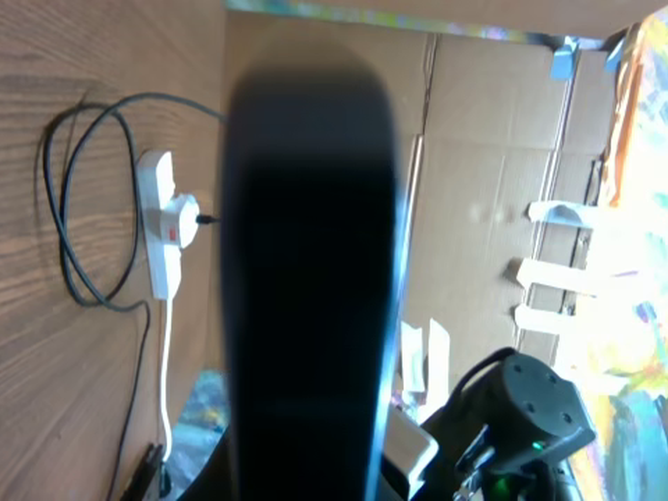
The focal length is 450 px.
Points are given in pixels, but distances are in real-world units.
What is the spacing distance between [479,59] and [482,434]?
890 mm

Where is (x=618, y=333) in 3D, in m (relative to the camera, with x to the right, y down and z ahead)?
(0.683, 0.200, 1.136)

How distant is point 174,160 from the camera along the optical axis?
0.64 metres

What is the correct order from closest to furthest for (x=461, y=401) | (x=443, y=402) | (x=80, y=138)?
1. (x=461, y=401)
2. (x=80, y=138)
3. (x=443, y=402)

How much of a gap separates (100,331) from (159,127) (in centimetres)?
26.8

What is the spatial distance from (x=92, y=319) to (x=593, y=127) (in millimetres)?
1059

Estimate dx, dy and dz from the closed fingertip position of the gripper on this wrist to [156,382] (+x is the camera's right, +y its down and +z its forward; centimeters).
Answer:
(-25.3, 16.0, 55.1)

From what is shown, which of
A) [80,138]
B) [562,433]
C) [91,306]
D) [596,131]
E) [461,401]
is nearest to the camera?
[562,433]

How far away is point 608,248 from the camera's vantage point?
108.5cm

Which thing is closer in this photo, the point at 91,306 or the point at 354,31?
the point at 91,306

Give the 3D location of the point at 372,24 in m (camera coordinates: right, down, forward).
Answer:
(0.078, -0.472, 0.950)

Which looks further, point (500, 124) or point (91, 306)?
point (500, 124)

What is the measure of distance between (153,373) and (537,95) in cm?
94.2

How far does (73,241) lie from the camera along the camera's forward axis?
1.186 ft

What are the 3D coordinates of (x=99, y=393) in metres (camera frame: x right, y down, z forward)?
(-0.241, 0.147, 0.444)

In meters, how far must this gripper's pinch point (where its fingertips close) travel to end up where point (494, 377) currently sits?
0.23

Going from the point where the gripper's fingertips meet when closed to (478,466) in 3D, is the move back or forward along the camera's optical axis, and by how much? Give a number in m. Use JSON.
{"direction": "forward", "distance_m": 0.202}

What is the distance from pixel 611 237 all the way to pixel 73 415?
3.690ft

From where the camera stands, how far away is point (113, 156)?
425 millimetres

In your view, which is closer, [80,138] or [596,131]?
[80,138]

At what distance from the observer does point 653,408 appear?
119.4 centimetres

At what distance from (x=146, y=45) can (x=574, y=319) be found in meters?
1.08

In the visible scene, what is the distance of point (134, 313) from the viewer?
526 mm

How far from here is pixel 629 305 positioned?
1121 millimetres

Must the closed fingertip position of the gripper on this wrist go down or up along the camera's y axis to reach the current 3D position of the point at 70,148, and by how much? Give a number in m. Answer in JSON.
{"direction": "up", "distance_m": 0.115}

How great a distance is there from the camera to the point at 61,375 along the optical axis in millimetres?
361

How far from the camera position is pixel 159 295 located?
598 millimetres
